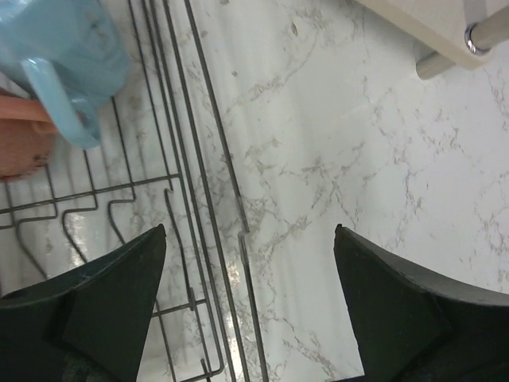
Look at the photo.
(1) If this image were rotated 180 degrees, which side of the gripper would the salmon-pink mug at pixel <29, 130> be on, left or right?
Solution: right
(2) If the salmon-pink mug at pixel <29, 130> were dragged vertically to the bottom of the photo, would the bottom-left quarter contain it?
Solution: yes
(3) A horizontal line sweeps down the photo from the top edge. Which of the light-blue cup at pixel <62, 51> or the salmon-pink mug at pixel <29, 130> does it touch first?
Solution: the light-blue cup
